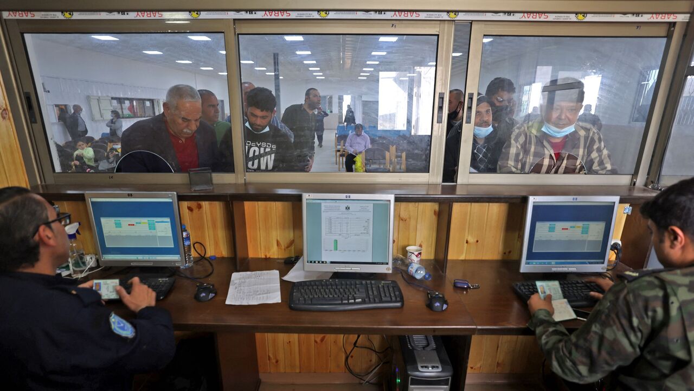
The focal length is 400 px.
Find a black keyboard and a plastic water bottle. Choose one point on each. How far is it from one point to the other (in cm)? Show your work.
Black keyboard: pixel (345, 295), depth ≈ 151.6 cm
Plastic water bottle: pixel (187, 247), depth ≈ 180.0 cm
Gap across the image ≈ 72.9 cm
Depth gap = 180.0 - 151.6 = 28.4 cm
Distance = √(gap across the image² + depth gap²) = √(72.9² + 28.4²) = 78.2 cm
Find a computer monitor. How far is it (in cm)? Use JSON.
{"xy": [136, 228], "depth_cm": 165.6}
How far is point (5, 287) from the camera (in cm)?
107.8
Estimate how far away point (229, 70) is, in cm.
174.0
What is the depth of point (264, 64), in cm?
176.1
